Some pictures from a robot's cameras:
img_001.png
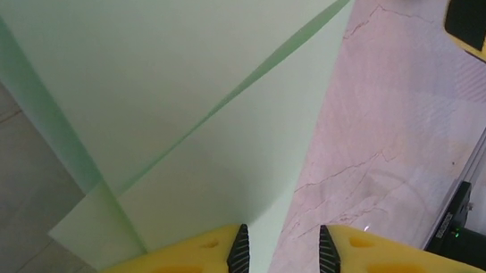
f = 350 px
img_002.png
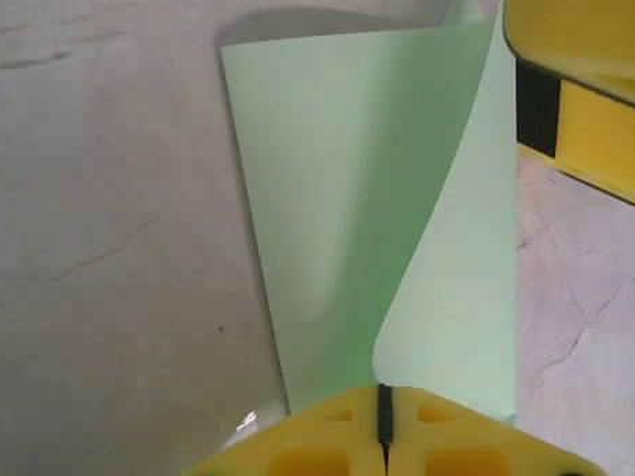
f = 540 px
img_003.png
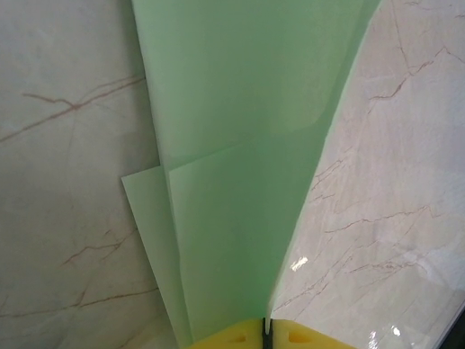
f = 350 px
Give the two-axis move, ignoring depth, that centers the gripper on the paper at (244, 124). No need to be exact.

6 millimetres left / 52 millimetres up

